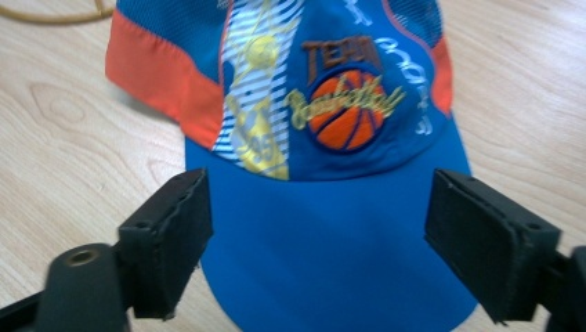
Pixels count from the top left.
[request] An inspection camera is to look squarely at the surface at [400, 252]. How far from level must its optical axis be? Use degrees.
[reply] 67
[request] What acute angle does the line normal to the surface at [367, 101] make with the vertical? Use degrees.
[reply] 51
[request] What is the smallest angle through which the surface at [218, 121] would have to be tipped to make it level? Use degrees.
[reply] 55
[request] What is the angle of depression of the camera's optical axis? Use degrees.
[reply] 64
